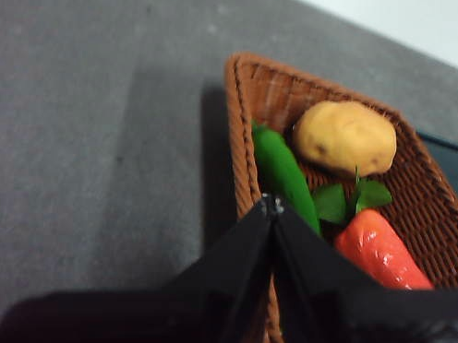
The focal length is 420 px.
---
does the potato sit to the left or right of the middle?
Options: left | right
right

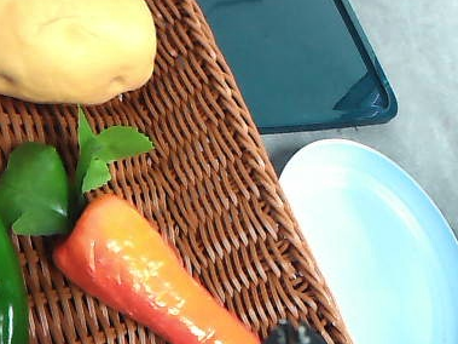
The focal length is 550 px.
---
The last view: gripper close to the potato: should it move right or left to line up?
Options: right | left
left

